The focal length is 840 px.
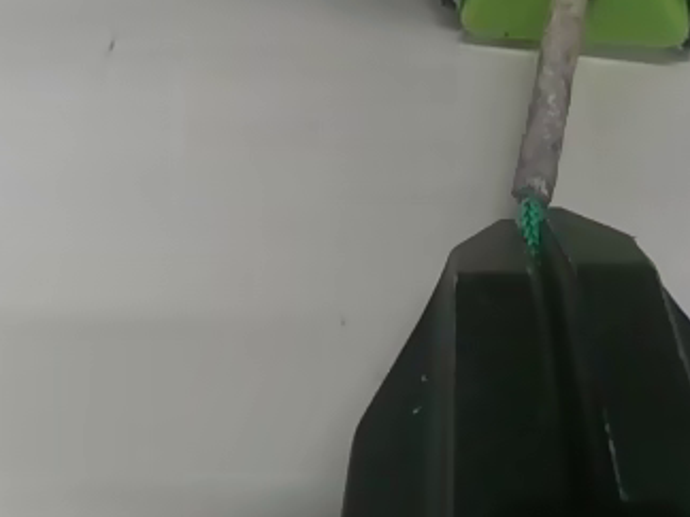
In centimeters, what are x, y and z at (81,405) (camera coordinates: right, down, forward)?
(-2.9, 1.6, 9.9)

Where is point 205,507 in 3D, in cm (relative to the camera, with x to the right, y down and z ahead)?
(-1.4, 2.5, 9.2)

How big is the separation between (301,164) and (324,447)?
3.6cm

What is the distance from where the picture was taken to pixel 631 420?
2.41 inches

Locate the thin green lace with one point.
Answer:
[533,220]

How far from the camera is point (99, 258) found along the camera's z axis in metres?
0.107

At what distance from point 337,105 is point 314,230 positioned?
1.9 cm

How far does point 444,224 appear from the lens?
10.2 cm

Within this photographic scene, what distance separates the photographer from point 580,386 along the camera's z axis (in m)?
0.065

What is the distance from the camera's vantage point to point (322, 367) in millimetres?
97

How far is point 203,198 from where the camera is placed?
109 millimetres

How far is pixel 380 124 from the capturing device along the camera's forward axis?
0.362 ft

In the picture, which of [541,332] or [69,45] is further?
[69,45]

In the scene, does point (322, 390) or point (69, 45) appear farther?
point (69, 45)

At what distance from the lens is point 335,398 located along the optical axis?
0.095 meters

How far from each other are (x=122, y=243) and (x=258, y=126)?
23 millimetres

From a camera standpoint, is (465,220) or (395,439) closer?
(395,439)
